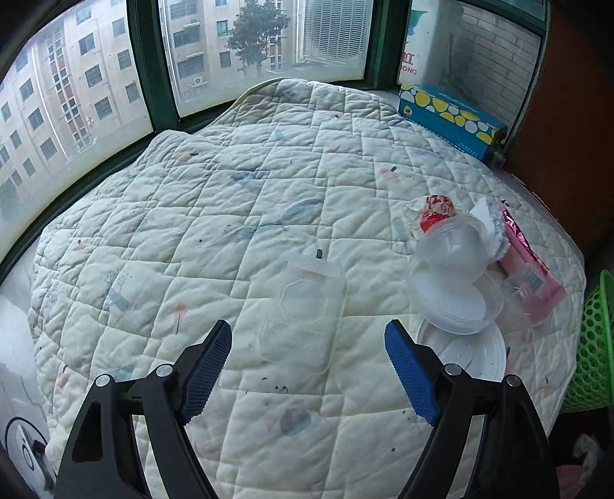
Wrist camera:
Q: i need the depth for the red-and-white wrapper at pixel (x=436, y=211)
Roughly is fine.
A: 18 centimeters
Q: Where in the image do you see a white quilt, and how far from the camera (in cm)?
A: (x=215, y=215), 24 centimeters
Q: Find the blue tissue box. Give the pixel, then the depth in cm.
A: (x=449, y=115), 33 centimeters
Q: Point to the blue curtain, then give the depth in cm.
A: not visible
